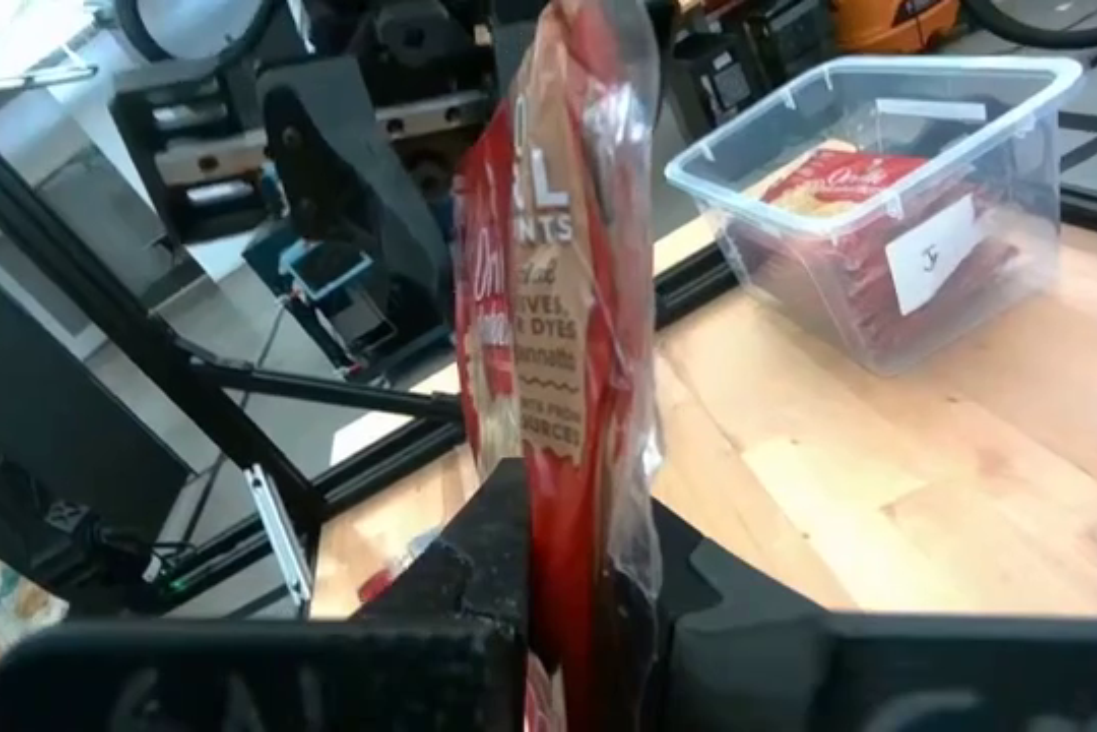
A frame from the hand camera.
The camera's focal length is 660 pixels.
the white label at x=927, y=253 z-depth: 42.2 cm
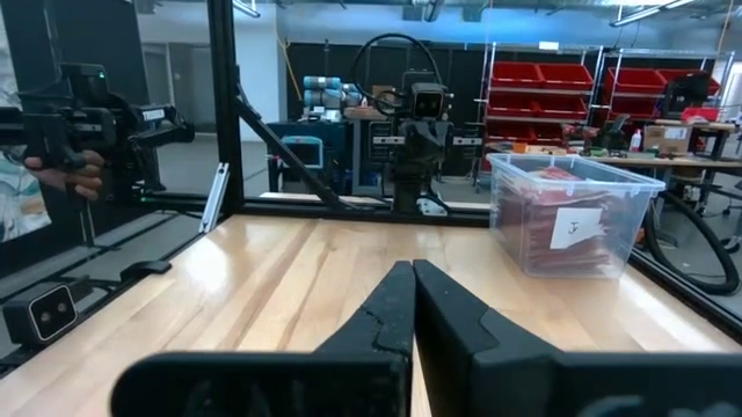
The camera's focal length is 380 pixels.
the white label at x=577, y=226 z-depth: 51.2 cm
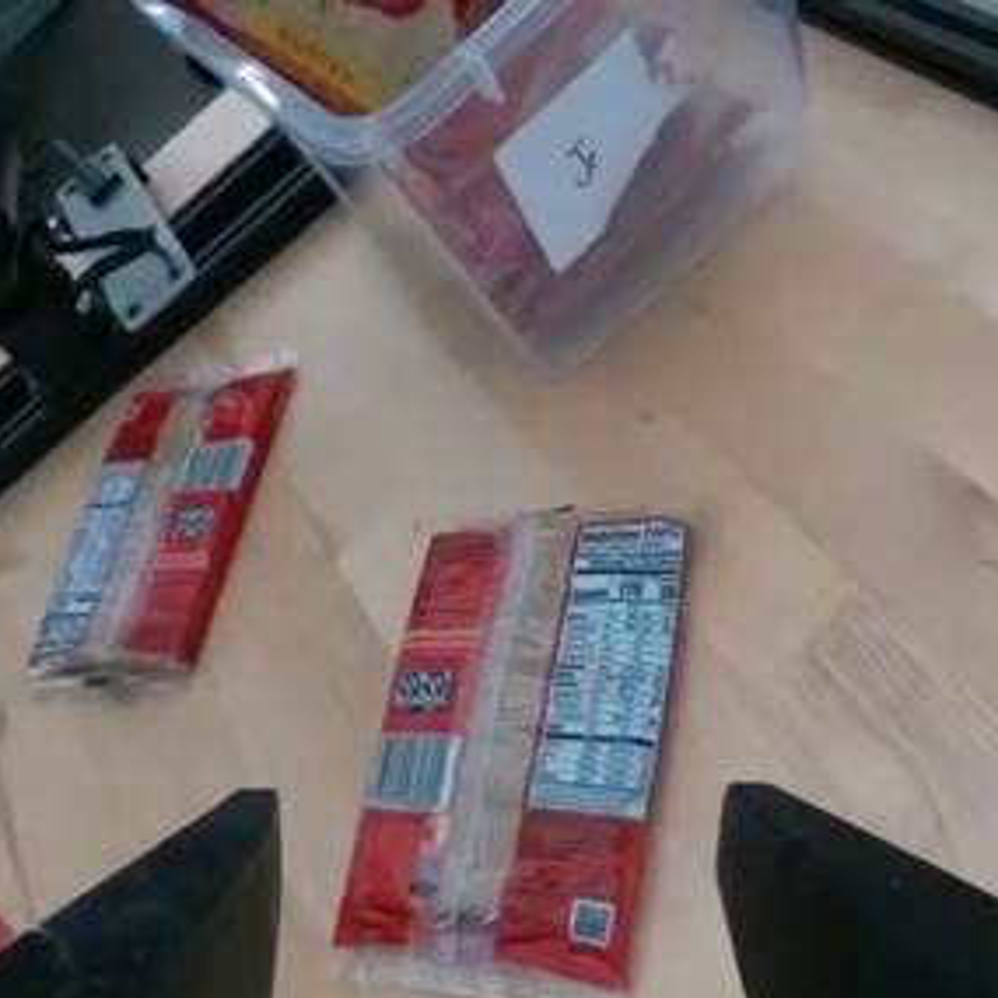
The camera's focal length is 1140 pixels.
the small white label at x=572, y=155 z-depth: 38.4 cm
